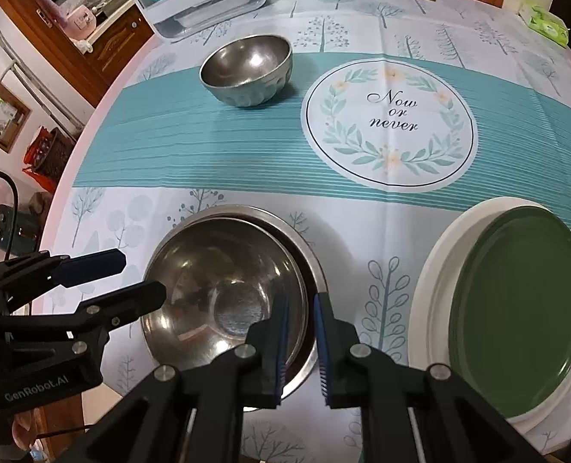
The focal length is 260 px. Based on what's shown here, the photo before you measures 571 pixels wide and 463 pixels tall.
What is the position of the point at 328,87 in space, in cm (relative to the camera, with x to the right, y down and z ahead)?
(4.9, -17.1, 27.5)

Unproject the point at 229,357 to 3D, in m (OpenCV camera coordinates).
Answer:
(-0.018, 0.039, 0.074)

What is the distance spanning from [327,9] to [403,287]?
0.48 meters

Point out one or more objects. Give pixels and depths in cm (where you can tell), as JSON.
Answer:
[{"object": "green tissue pack", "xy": [544, 20]}, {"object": "white plate", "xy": [432, 262], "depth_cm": 17.8}, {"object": "wider outer bowl", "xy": [299, 254], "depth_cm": 16.2}, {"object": "green plate", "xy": [518, 305], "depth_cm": 13.7}]

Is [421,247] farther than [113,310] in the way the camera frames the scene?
Yes

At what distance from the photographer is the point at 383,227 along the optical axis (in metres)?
0.21

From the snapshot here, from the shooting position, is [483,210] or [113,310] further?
[483,210]

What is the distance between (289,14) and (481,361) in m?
0.56

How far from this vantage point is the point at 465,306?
5.63 inches

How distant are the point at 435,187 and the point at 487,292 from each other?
4.31 inches

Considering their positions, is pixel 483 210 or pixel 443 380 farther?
pixel 483 210

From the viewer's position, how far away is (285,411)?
182 mm

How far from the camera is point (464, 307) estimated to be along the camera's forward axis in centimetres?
14.3

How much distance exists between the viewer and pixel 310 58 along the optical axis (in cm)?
30.1

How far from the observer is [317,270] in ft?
0.52

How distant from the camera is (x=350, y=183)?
0.23 metres

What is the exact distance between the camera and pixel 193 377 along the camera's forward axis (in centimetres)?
7.0

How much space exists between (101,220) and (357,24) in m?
0.48
